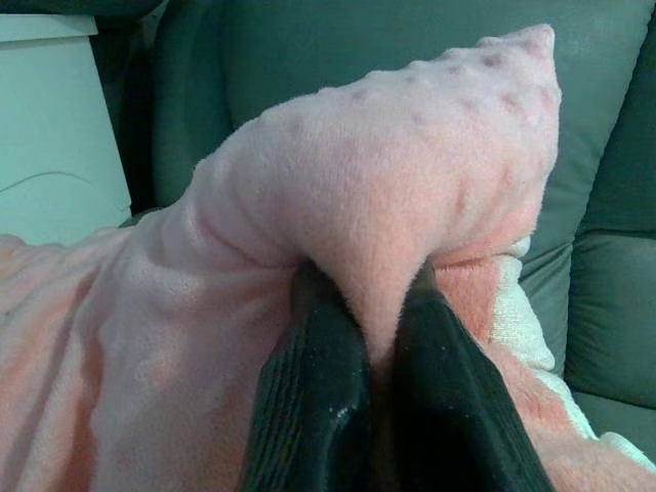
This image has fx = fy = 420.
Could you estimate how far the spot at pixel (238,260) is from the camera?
~10.4 cm.
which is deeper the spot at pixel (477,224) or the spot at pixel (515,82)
The spot at pixel (515,82).
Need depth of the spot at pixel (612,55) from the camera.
~48.8 cm.
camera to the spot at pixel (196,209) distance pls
~10.8 cm.
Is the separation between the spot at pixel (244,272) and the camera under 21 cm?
Yes.
